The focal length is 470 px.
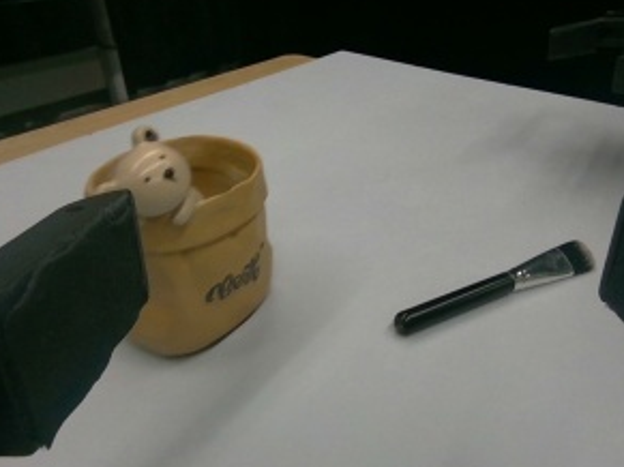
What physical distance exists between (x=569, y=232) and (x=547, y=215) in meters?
0.02

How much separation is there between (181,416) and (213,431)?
0.02m

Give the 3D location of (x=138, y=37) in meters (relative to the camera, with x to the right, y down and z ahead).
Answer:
(-0.816, -0.928, 2.228)

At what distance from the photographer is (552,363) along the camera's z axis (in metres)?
0.22

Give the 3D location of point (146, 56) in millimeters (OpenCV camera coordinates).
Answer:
(-802, -866, 2304)

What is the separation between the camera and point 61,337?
0.07 meters

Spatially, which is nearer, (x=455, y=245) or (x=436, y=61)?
(x=455, y=245)

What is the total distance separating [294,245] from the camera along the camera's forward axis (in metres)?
0.30

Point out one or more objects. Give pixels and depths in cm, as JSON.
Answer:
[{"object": "yellow cup", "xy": [209, 258], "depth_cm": 20.1}]

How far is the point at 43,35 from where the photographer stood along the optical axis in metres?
1.82

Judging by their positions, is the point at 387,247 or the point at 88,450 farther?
the point at 387,247

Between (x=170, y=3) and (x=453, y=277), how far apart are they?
241.4 centimetres

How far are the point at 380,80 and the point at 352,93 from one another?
0.06 meters

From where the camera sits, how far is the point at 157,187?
168mm

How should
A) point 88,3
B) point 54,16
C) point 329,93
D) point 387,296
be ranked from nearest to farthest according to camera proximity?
point 387,296 < point 329,93 < point 88,3 < point 54,16

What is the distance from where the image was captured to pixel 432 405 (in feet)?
0.65

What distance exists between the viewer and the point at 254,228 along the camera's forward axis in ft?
0.71

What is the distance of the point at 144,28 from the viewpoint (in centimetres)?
222.8
